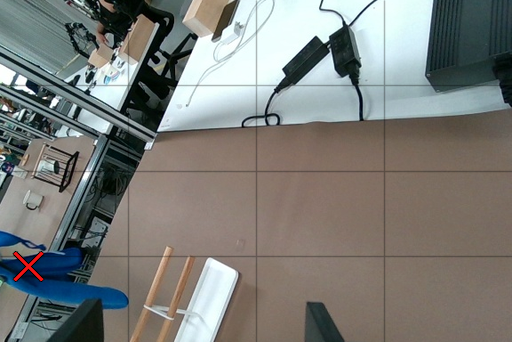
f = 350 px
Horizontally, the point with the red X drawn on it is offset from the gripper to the left.
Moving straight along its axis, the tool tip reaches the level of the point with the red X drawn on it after 12.1 inches.
